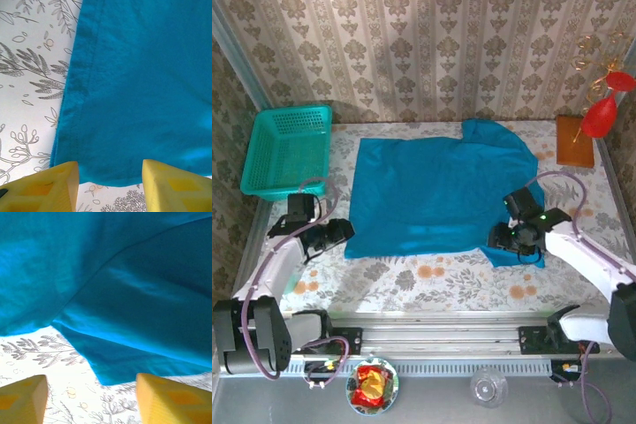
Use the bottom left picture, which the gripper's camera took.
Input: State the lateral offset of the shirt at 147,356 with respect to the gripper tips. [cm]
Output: Roughly 4.9 cm right for the shirt at 147,356.
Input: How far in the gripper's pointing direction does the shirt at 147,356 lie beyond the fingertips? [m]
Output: 0.053 m along the approach axis.
